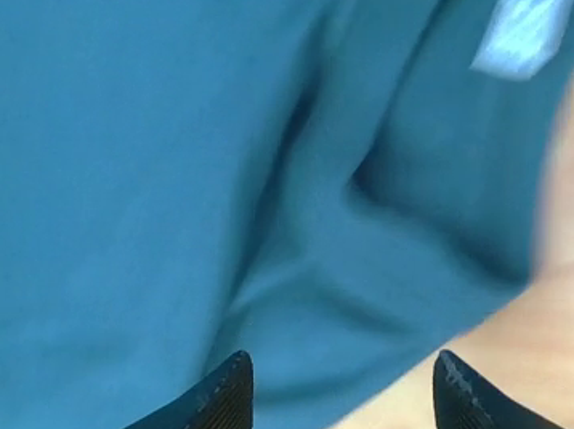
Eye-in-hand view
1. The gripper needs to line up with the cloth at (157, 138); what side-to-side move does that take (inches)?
Laterally, the cloth at (157, 138) lies away from the gripper tips by 3.1 inches to the left.
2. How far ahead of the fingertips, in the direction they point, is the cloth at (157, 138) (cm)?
The approach-axis offset between the TCP and the cloth at (157, 138) is 13.4 centimetres.
